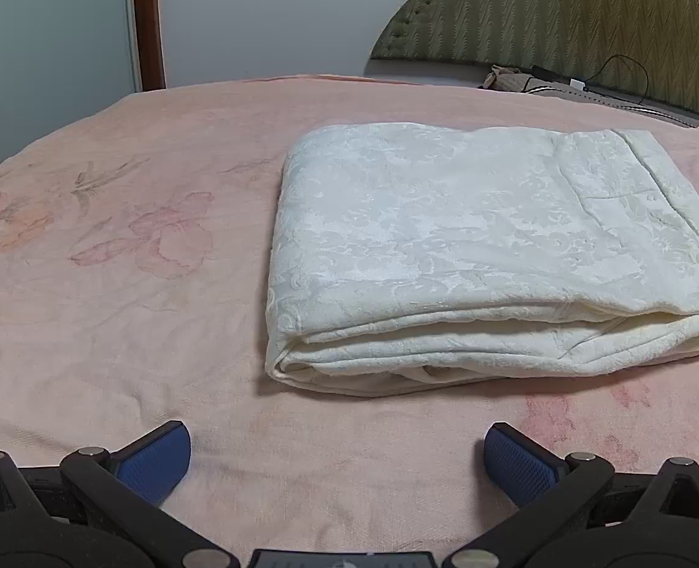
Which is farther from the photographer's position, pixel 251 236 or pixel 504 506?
pixel 251 236

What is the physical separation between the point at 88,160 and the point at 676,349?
0.455m

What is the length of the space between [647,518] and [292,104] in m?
0.557

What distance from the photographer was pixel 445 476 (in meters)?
0.126

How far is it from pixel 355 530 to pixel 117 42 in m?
1.634

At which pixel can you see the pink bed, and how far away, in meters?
(60, 302), 0.190 meters

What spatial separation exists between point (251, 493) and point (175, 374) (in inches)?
2.26

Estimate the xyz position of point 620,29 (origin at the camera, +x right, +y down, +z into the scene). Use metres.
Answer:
(0.929, -0.911, 1.210)

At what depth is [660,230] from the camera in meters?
0.207

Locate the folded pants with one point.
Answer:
[508, 253]

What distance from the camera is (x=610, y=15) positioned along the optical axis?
3.911 ft

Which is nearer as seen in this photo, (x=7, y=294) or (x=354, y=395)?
(x=354, y=395)

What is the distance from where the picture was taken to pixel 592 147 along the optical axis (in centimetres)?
26.4

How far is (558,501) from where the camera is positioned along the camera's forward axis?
0.075 metres

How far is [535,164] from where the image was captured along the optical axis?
0.830 ft

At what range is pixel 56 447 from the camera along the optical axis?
0.125m

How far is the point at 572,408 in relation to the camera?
0.146 meters

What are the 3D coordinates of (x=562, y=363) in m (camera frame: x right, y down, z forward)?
(0.075, 0.027, 0.148)
